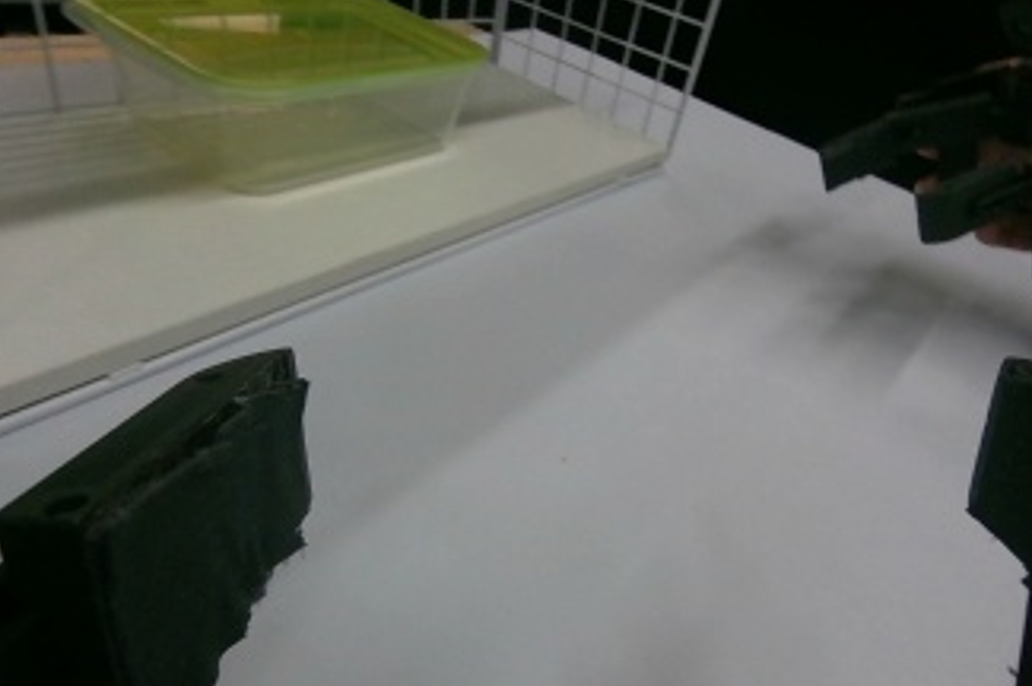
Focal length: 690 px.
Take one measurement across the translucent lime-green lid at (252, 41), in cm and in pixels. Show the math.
Actual size ≈ 15.3 cm
Edge pixels: (106, 41), (468, 41)
Size in the image = 468 - 106 = 362 px
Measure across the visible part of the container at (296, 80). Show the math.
Actual size ≈ 14.5 cm
Edge pixels: (125, 88), (465, 88)
Size in the image = 465 - 125 = 340 px
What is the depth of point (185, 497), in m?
0.065
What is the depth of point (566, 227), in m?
0.358
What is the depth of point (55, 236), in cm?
23.0
